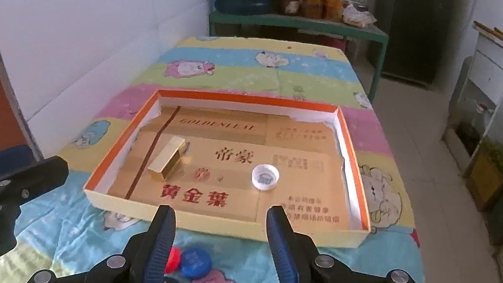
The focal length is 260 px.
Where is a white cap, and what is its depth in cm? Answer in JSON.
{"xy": [265, 176], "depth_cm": 29.4}
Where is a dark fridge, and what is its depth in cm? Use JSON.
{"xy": [409, 5], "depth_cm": 135.9}
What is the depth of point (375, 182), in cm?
29.2
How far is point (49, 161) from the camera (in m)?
0.128
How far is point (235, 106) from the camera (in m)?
0.410
